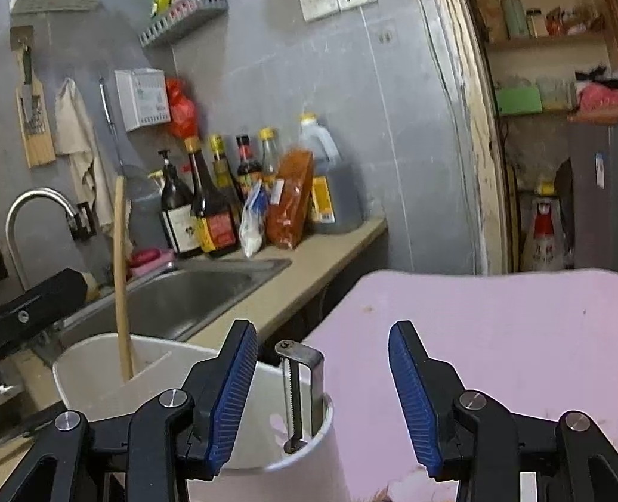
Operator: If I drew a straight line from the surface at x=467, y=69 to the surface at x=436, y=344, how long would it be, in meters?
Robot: They're about 0.543 meters apart.
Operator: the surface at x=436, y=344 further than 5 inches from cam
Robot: Yes.
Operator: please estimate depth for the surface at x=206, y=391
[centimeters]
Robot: About 8.3 centimeters from the camera.
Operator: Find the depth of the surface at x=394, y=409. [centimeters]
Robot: Somewhere near 26.4 centimeters.
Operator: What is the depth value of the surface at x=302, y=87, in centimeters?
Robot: Close to 76.7 centimeters.
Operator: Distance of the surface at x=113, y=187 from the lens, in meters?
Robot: 0.737 meters.
